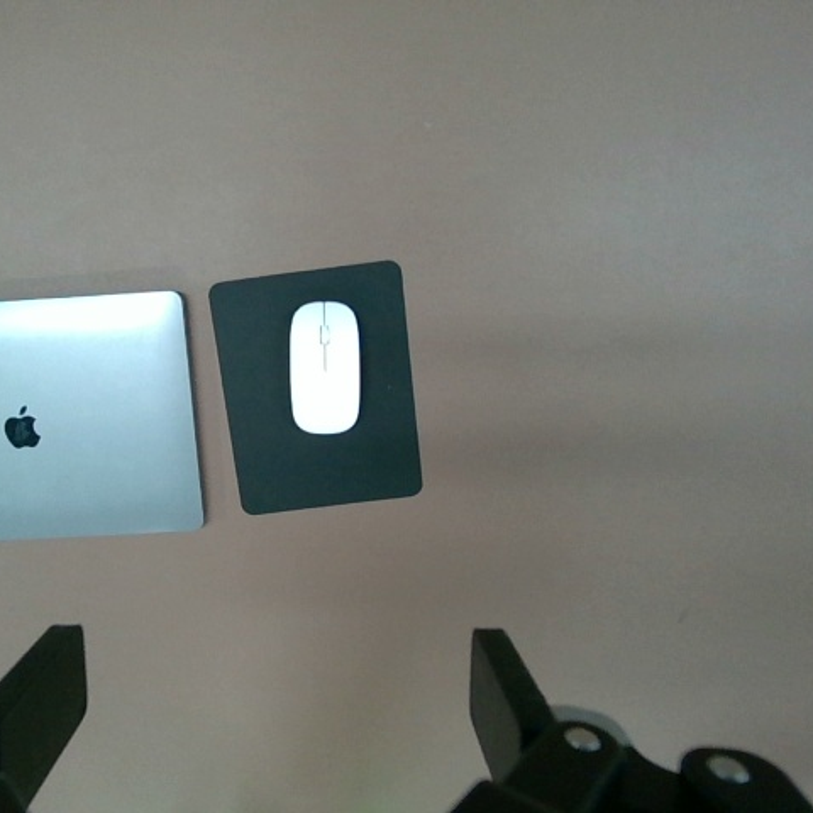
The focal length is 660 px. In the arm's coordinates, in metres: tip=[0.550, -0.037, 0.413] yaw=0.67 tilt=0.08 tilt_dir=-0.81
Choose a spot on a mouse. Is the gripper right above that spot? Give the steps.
Mouse: at (326, 385)
Spot straight below the gripper: (303, 410)
Error right in the image ≈ 0.020 m
Error up in the image ≈ 0.021 m
Image right, in the arm's axes = (cos(yaw), sin(yaw)) = (cos(0.67), sin(0.67)) = (0.784, 0.621)
Image up, in the arm's axes = (-sin(yaw), cos(yaw)) = (-0.621, 0.784)
Move = error right * image right + error up * image up = 0.020 * (0.784, 0.621) + 0.021 * (-0.621, 0.784) = (0.003, 0.029) m
Goal = tip + move = (0.550, -0.037) + (0.003, 0.029) = (0.553, -0.008) m
Distance to move = sqrt(0.003^2 + 0.029^2) = 0.029 m
Lined up (within 0.02 m)? 0.029 >= 0.02, so no
